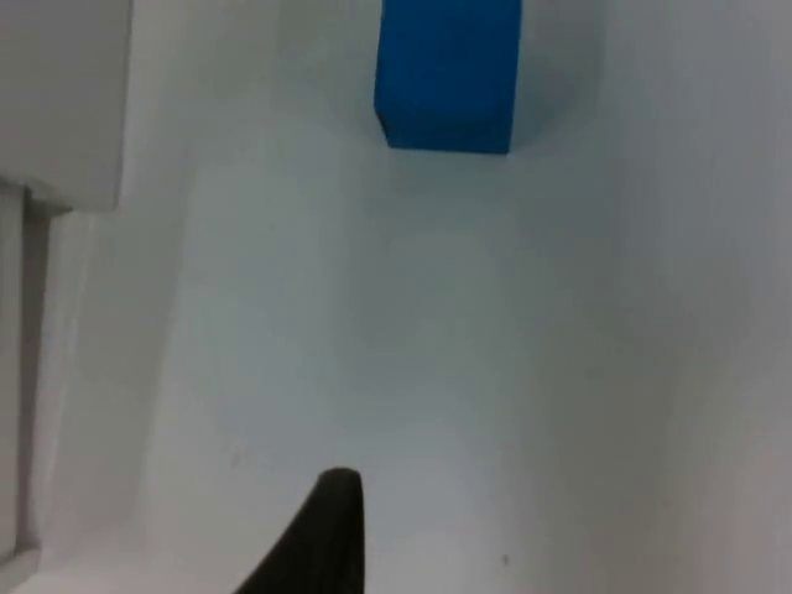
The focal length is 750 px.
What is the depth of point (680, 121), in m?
0.291
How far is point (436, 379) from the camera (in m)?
0.295
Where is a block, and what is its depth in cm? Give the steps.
Position in the image: (448, 72)
Edge pixels: (376, 69), (516, 78)
Apparent size = sqrt((516 - 376)^2 + (78 - 69)^2) = 140 px
Physical size: about 4.6 cm
Distance from the camera = focal length * physical size / apparent size = 750 * 4.6 / 140 = 24.6 cm
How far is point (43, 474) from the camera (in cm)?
30.9
